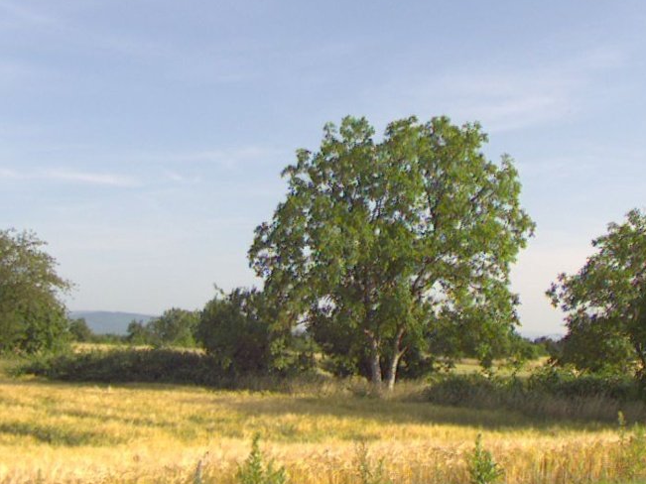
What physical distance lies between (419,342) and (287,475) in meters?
27.9

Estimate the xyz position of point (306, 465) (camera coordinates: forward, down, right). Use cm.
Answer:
(1193, 265, -21)

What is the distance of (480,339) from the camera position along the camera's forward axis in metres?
38.1

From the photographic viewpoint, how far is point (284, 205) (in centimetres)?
3820

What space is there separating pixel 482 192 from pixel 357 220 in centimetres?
672

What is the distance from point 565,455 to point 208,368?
27.7 meters

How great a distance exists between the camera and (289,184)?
134ft

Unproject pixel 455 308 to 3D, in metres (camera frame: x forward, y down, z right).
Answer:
(40.92, 2.68, 5.40)

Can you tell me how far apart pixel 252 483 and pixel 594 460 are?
7.33 m

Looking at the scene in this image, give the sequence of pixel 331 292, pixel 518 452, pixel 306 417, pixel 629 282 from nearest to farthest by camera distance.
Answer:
pixel 518 452
pixel 306 417
pixel 331 292
pixel 629 282

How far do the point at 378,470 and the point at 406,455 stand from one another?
145 centimetres

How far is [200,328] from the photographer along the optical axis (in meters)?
45.5

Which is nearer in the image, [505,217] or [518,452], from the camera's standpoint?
[518,452]

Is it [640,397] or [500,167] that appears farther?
[500,167]

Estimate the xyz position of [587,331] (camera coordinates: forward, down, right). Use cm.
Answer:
(4064, 355, 1070)

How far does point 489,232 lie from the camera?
3651 cm

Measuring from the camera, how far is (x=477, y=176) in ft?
120

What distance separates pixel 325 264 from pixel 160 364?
1004 centimetres

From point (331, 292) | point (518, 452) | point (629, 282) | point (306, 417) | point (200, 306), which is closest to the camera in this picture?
point (518, 452)

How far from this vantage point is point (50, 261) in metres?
60.2

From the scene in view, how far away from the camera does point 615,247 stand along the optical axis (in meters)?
41.1

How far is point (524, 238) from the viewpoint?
40915 mm

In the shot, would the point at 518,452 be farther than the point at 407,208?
No
